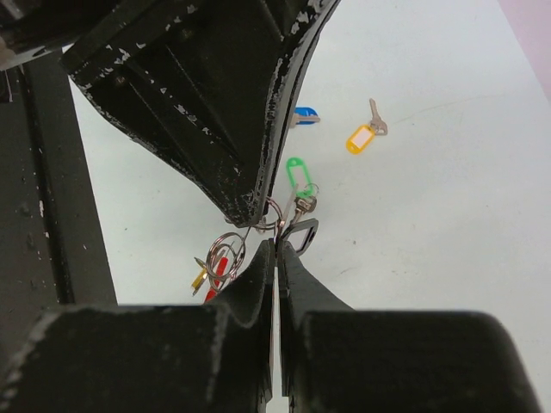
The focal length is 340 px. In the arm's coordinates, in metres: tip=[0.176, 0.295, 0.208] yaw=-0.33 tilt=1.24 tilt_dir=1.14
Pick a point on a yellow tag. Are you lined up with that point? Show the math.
Yellow tag: at (364, 135)
Going straight down, the gripper lands at: (220, 289)
Error right in the image ≈ 0.167 m
Error up in the image ≈ 0.194 m
Image right, in the arm's axes = (cos(yaw), sin(yaw)) = (cos(-0.33), sin(-0.33)) = (0.946, -0.324)
Image up, in the arm's axes = (-sin(yaw), cos(yaw)) = (0.324, 0.946)
Move = error right × image right + error up × image up = 0.167 × (0.946, -0.324) + 0.194 × (0.324, 0.946) = (0.221, 0.129) m
Target = tip + move = (0.176, 0.295) + (0.221, 0.129) = (0.397, 0.424) m
Length of the move = √(0.221² + 0.129²) = 0.256 m
Lined up (within 0.02 m)? 0.256 ≥ 0.02, so no
